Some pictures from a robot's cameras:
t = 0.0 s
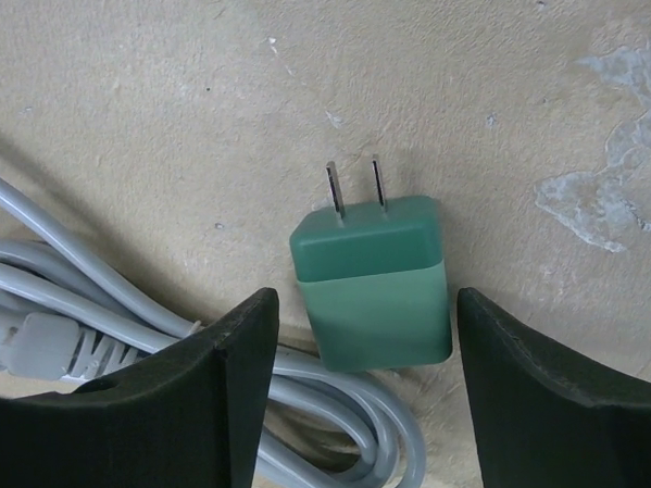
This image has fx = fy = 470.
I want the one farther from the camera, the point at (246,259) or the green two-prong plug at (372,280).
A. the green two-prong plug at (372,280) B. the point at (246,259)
B. the point at (246,259)

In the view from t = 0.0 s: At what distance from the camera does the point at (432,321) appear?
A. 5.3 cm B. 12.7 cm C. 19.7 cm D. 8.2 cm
B. 12.7 cm

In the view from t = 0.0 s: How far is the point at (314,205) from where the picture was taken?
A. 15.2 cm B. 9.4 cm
A. 15.2 cm

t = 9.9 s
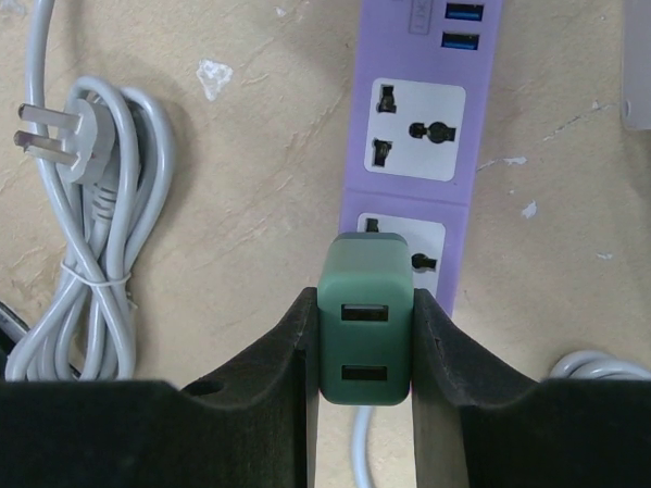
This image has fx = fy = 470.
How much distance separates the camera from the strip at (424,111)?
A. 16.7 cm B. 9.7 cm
A. 16.7 cm

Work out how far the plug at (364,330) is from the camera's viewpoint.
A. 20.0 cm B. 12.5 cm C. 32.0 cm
B. 12.5 cm

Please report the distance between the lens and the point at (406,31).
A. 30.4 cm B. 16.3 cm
B. 16.3 cm

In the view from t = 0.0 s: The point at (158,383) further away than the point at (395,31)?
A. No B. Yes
A. No

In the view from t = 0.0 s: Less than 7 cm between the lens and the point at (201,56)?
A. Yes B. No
B. No

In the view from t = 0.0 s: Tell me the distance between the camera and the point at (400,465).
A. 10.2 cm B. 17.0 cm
B. 17.0 cm

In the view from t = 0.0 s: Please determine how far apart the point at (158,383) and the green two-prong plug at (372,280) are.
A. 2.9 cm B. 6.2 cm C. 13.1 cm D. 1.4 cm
B. 6.2 cm

